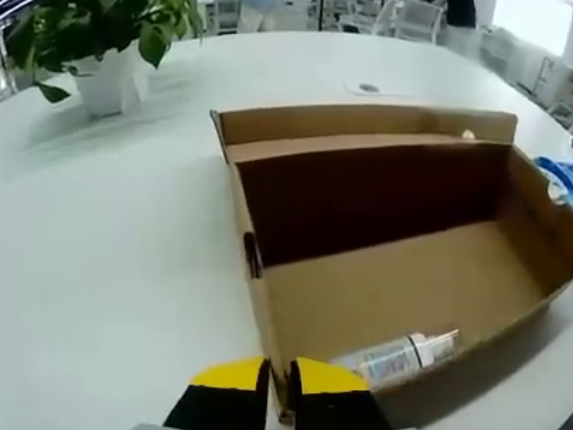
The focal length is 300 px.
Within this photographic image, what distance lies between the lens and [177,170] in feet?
1.112

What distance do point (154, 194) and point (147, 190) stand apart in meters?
0.014

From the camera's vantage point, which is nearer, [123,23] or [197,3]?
[123,23]

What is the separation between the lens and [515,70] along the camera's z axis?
3.038 m

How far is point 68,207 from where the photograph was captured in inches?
11.52

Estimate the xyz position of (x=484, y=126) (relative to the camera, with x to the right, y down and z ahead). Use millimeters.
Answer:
(239, -108, 291)

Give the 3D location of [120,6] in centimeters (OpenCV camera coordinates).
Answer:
(-23.9, -30.7, 30.5)

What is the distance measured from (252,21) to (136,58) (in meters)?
2.366

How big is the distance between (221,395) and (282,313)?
143mm

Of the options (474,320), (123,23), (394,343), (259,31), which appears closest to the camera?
(394,343)

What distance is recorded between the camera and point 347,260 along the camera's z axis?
25.1 cm

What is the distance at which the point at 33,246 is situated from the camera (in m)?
0.248

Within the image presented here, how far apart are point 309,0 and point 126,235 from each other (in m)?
3.069

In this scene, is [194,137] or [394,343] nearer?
[394,343]

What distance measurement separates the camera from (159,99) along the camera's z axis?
19.31 inches

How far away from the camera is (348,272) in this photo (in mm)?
242

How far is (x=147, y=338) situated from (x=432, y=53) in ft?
3.821

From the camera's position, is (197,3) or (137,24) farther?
(197,3)

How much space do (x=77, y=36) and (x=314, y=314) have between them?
47.0 centimetres

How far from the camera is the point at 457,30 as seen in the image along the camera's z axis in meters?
2.468

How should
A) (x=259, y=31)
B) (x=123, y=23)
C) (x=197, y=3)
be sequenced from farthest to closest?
1. (x=259, y=31)
2. (x=197, y=3)
3. (x=123, y=23)

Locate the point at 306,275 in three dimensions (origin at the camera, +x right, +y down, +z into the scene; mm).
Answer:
(16, 49, 240)

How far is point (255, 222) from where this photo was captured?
0.743 feet
